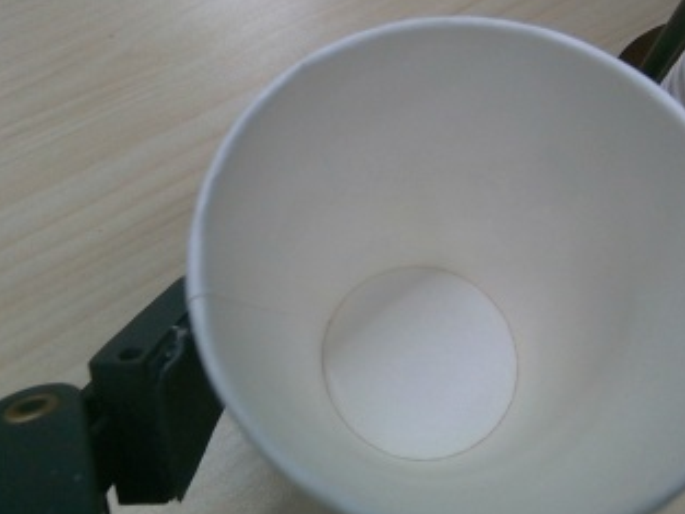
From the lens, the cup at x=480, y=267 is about 11.4 cm away.
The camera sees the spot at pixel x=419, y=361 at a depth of 11.5 cm.
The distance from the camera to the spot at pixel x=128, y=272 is 14.7 cm.
